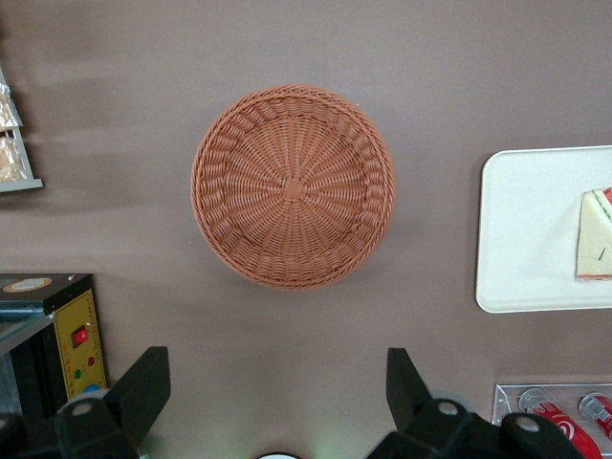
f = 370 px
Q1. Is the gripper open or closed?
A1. It is open.

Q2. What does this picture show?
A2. It shows a grey surface seen from a robot's gripper camera, with a round woven basket in the middle and various food, drinks and a small machine around the edges.

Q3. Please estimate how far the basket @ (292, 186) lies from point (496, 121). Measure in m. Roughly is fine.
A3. 0.32m

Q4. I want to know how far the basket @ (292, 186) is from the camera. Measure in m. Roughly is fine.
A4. 0.57m

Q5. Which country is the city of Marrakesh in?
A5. Marrakesh is in Morocco.

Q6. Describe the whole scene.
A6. A round brown wicker basket sits empty on a plain grey surface, with a white tray holding a wedge-shaped piece of food to its right. On the left are some wrapped items on a rack and a black machine with a yellow panel, and red cans lie in a clear holder at the lower right. Two dark gripper fingers reach in from the bottom edge.

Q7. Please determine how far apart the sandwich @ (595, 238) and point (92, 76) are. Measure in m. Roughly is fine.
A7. 0.82m

